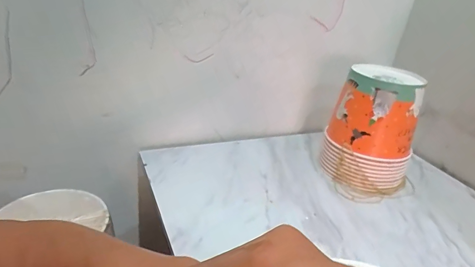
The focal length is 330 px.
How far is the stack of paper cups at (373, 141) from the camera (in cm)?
62.2
